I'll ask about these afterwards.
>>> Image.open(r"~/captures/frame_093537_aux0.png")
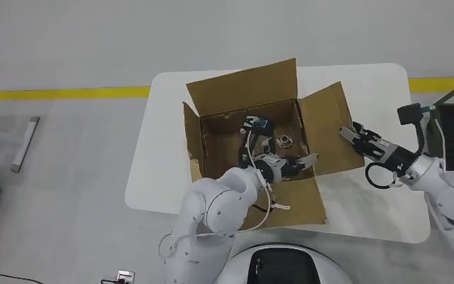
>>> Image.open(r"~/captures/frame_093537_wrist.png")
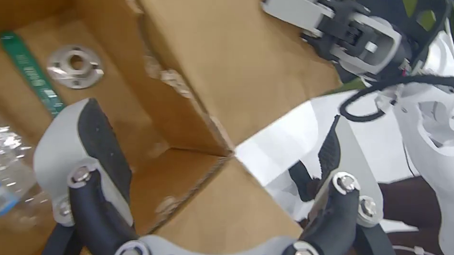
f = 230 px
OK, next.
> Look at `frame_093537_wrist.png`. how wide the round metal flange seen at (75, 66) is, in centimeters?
5.6
